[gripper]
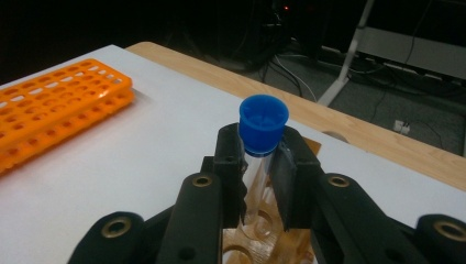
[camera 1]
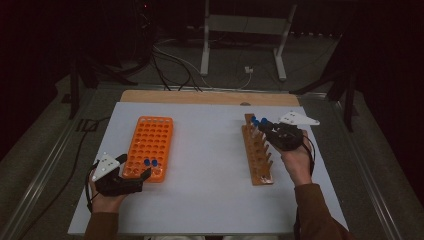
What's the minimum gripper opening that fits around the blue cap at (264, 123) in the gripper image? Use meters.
0.013m
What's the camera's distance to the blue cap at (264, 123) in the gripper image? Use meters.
0.073m
